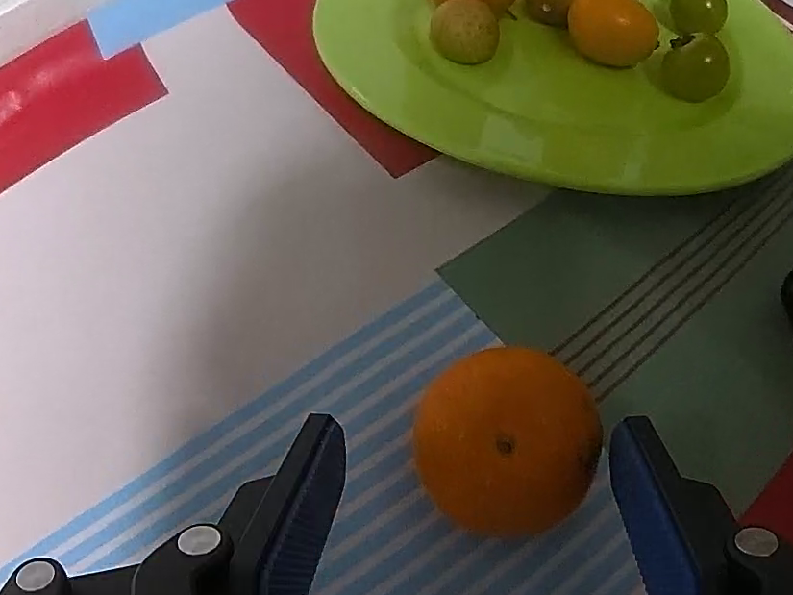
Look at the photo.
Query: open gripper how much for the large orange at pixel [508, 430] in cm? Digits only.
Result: 3.9
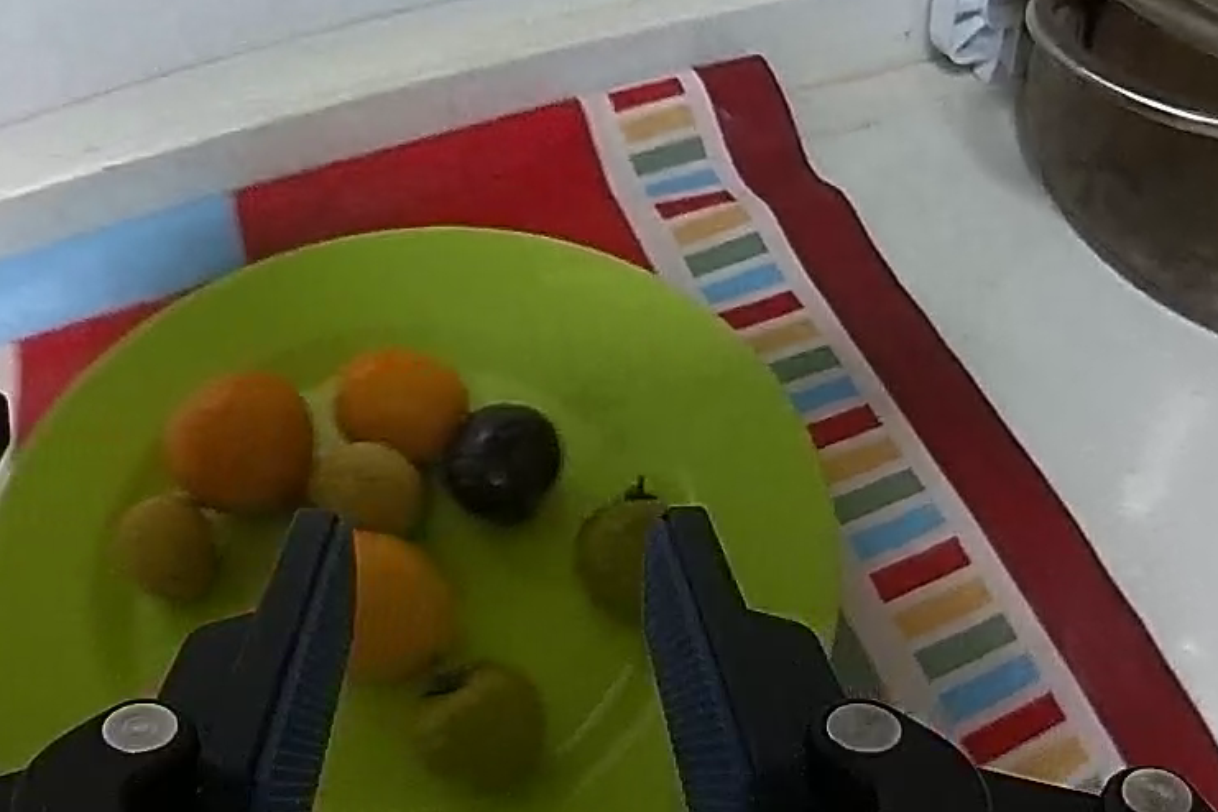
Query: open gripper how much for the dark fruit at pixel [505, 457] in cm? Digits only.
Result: 2.7
